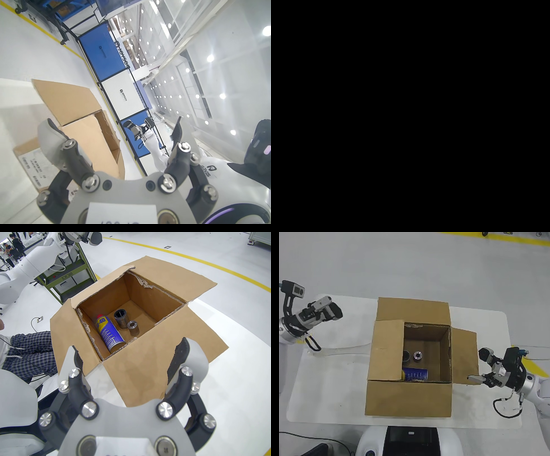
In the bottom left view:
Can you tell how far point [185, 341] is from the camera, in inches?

3.6 inches

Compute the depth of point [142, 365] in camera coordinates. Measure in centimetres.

19.7 centimetres

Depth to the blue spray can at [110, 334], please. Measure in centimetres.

35.3 centimetres

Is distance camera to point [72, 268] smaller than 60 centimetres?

no

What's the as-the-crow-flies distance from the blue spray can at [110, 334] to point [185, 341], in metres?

0.290 metres

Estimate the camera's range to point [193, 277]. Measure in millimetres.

265 millimetres

